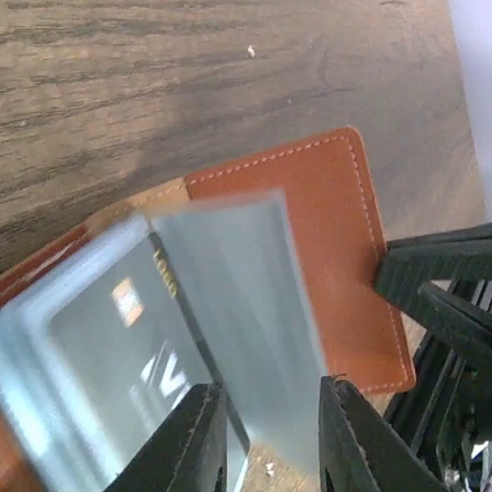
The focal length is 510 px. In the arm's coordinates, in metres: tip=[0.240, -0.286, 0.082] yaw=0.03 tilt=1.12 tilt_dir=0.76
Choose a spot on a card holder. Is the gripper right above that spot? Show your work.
Card holder: pixel (321, 170)
Where the gripper would land: (105, 397)
Gap right in the image ≈ 0.057 m
Gap up in the image ≈ 0.065 m
Image right, in the arm's axes = (cos(yaw), sin(yaw)) = (cos(0.03), sin(0.03)) = (1.000, 0.030)
Image up, in the arm's axes = (-sin(yaw), cos(yaw)) = (-0.030, 1.000)
Move = gap right × image right + gap up × image up = 0.057 × (1.000, 0.030) + 0.065 × (-0.030, 1.000) = (0.055, 0.067) m
Goal = tip + move = (0.240, -0.286) + (0.055, 0.067) = (0.295, -0.219) m
Distance to move = √(0.055² + 0.067²) = 0.087 m
Lined up (within 0.02 m)? 0.087 ≥ 0.02, so no
